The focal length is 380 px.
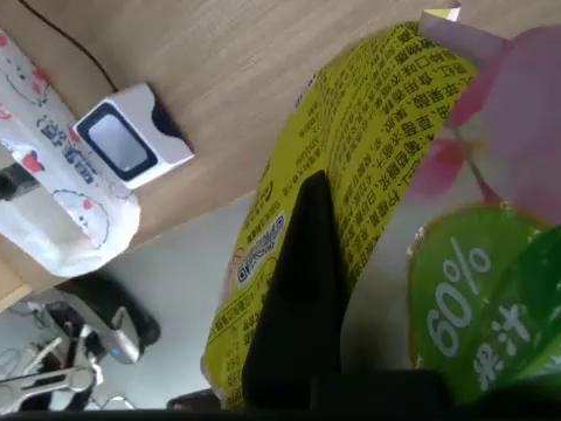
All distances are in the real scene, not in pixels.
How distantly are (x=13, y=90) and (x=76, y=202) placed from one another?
0.538ft

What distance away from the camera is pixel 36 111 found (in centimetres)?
53.8

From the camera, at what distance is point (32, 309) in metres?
2.598

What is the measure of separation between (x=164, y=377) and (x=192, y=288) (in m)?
0.927

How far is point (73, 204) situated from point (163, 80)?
0.210 m

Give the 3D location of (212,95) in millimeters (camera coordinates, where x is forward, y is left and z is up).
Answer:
(467, 81, 139)

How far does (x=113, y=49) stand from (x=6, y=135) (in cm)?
17.0

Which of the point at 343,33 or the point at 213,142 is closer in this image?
the point at 343,33

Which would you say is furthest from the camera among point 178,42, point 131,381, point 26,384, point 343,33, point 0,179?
point 131,381

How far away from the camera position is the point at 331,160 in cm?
10.9

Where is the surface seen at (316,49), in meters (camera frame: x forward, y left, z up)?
(0.387, -0.037, 0.164)

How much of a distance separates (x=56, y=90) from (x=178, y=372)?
2097mm

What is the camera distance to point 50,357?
8.548 ft

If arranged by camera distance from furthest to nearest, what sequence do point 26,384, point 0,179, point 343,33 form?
point 26,384 → point 0,179 → point 343,33

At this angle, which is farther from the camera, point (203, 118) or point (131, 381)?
point (131, 381)

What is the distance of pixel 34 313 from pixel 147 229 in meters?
2.511

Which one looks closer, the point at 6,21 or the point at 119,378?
the point at 6,21

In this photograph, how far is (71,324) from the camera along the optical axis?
2.107m

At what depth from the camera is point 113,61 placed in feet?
1.669

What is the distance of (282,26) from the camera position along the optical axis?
15.38 inches

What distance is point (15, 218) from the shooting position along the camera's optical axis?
0.615 m

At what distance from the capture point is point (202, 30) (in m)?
0.432

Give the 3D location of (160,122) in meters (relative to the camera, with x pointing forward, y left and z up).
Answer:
(0.500, 0.151, 0.113)
